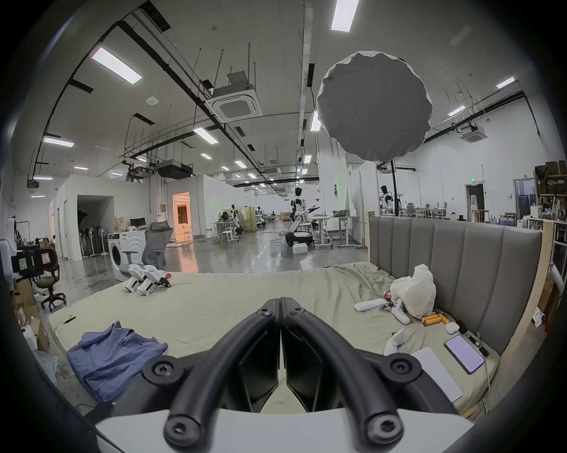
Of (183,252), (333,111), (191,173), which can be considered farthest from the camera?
(191,173)

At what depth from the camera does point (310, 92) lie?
4.339 m

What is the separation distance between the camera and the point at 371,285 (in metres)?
0.751

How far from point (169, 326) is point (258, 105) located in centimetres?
390.7

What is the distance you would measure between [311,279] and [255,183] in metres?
6.867

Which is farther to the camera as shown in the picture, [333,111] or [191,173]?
[191,173]

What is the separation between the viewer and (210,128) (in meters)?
4.279

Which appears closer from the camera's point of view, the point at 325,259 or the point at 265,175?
the point at 325,259

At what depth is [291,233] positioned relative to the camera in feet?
14.264

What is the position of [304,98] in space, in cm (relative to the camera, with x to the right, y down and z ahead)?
(59.1, -372.1, 391.3)

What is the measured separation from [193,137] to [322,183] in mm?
5882

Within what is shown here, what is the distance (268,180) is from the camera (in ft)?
24.152

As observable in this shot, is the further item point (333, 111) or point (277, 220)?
point (277, 220)

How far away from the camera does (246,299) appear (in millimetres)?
797

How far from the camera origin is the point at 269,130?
684.1 cm

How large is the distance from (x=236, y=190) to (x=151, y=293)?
716.2 centimetres

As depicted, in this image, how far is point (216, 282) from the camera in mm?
1036

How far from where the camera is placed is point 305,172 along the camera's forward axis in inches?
283.94

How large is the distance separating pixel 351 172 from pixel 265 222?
13.965ft

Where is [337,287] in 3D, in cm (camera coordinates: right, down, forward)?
(29.0, 32.5, 83.4)

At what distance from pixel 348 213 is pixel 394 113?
10.215ft

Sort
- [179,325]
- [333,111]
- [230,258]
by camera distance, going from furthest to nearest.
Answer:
[230,258], [333,111], [179,325]

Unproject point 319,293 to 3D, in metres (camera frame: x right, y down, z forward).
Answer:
(0.187, 0.342, 0.813)
